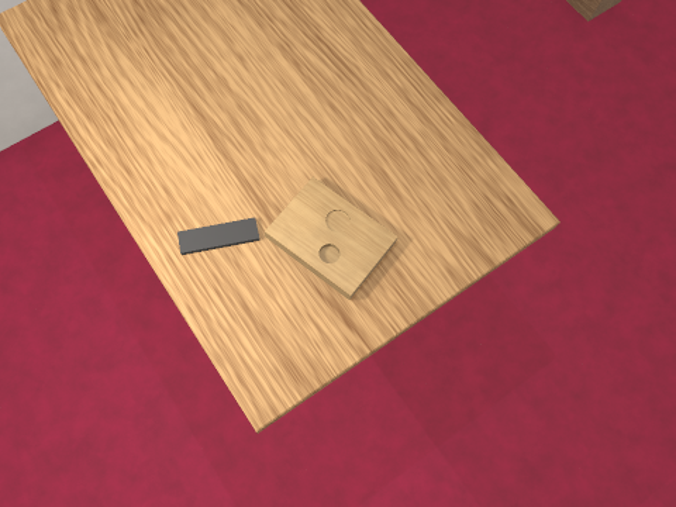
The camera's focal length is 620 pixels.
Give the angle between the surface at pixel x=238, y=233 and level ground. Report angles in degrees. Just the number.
1

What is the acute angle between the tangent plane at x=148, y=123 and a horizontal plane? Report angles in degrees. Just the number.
0

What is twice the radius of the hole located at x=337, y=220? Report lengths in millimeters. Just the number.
36

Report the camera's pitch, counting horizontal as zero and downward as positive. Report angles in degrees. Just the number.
69

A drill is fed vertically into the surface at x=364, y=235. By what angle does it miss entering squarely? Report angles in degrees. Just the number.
0

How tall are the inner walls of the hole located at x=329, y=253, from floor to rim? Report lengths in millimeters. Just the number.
10

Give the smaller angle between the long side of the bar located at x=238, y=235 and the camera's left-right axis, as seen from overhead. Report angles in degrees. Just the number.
13

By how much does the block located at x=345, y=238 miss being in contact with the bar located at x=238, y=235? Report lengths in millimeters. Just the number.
9

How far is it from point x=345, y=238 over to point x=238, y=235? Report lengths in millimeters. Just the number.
158

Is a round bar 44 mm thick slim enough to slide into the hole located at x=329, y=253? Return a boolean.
False

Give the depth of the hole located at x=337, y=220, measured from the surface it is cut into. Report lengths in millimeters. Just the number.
4

